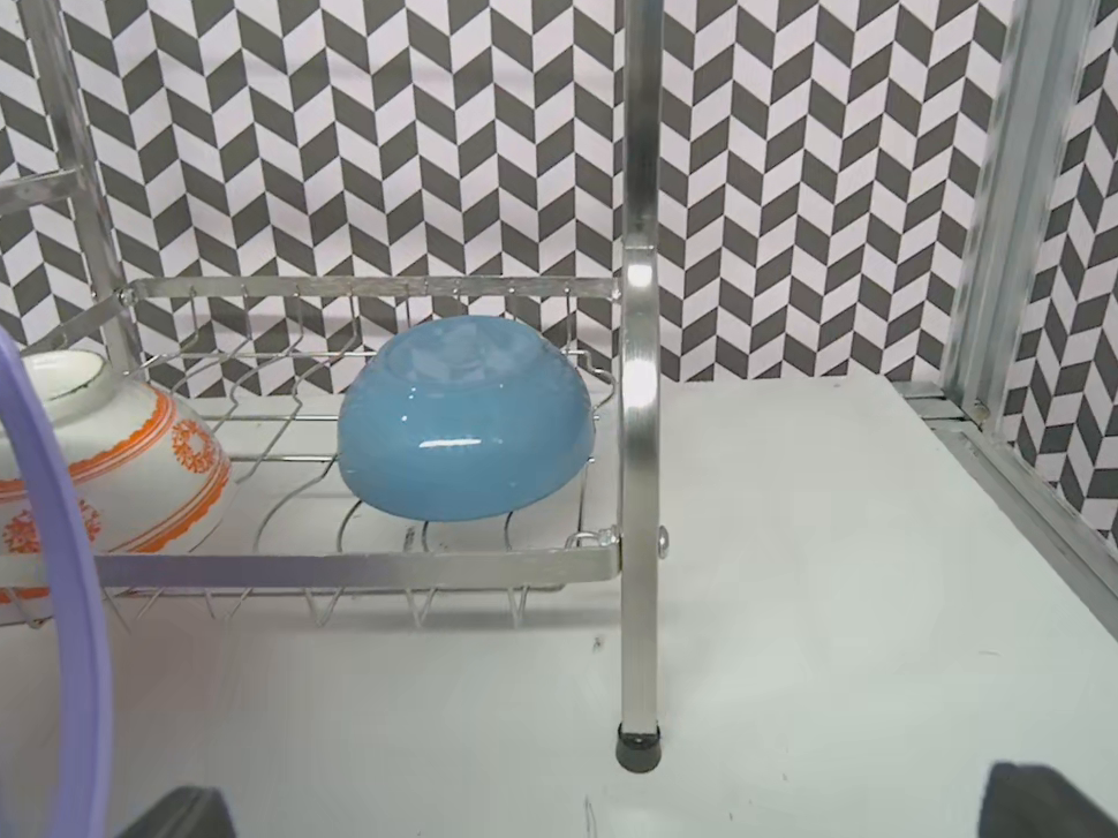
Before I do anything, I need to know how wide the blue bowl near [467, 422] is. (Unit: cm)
10.4 centimetres
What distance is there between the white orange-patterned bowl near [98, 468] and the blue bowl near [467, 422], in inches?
5.1 inches
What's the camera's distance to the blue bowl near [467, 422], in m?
0.301 metres
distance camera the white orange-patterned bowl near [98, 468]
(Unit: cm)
26.5 centimetres
